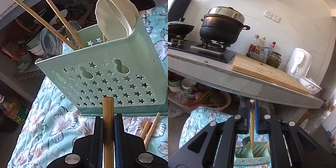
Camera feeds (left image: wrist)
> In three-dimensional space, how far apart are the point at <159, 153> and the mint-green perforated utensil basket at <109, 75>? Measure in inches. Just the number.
5.1
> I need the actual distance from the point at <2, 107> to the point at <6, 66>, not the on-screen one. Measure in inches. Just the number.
11.9
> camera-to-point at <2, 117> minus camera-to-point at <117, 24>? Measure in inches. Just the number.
43.3
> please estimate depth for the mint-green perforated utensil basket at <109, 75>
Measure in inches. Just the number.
10.1
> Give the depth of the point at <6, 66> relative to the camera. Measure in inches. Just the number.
46.0
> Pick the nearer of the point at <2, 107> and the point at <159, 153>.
point at <159, 153>
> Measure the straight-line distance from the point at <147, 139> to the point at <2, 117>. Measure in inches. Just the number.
52.0
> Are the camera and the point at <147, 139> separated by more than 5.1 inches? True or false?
True.
